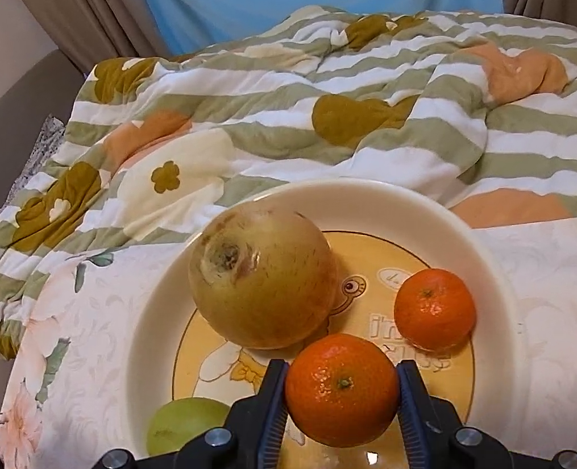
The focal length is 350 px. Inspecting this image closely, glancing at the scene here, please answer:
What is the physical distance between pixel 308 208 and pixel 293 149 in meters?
0.404

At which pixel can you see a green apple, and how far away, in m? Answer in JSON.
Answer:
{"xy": [181, 424], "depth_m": 0.120}

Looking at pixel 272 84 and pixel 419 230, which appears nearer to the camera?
pixel 419 230

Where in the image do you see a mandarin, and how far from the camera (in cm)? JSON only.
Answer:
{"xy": [434, 308], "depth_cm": 13.1}

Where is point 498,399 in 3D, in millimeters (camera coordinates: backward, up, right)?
(-105, -62, 80)

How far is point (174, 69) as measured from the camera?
82.0cm

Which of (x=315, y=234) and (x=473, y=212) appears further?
(x=473, y=212)

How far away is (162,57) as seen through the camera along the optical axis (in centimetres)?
125.2

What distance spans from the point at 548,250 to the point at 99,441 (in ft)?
1.055

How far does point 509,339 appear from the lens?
11.3cm

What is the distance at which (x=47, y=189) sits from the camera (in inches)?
33.35

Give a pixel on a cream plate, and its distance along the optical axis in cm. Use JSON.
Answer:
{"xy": [488, 259], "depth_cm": 13.4}

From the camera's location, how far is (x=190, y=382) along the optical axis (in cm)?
18.3

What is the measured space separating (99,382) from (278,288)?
0.592 ft

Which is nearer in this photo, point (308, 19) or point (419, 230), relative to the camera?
point (419, 230)

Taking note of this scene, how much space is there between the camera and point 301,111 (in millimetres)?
597

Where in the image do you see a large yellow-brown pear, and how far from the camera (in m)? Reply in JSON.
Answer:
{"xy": [263, 279], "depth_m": 0.138}

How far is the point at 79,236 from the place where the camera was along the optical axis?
74.4 cm

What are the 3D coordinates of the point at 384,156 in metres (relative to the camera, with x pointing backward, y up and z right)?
(-0.430, 0.102, 0.120)

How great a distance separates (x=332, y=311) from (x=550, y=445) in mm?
131

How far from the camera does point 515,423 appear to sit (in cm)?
9.1
